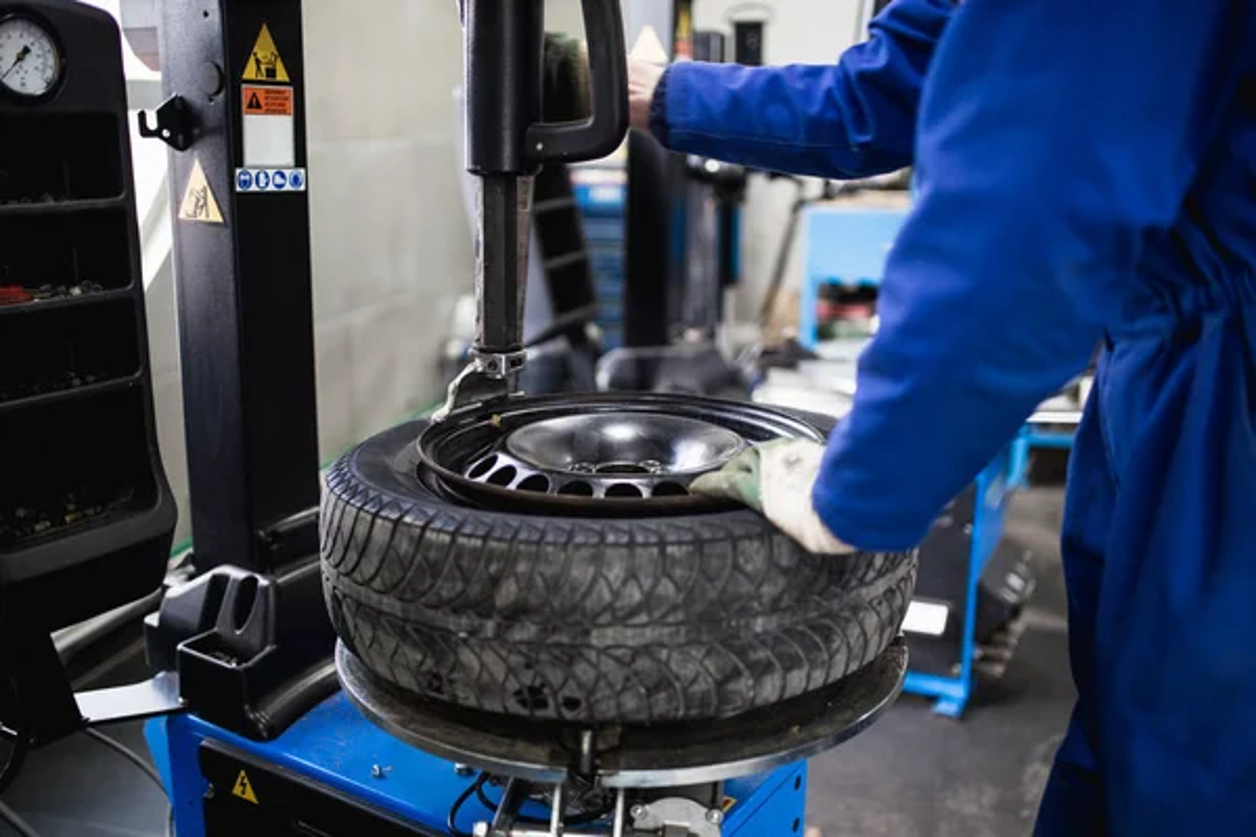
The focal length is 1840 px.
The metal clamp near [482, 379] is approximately 6 centimeters in width.
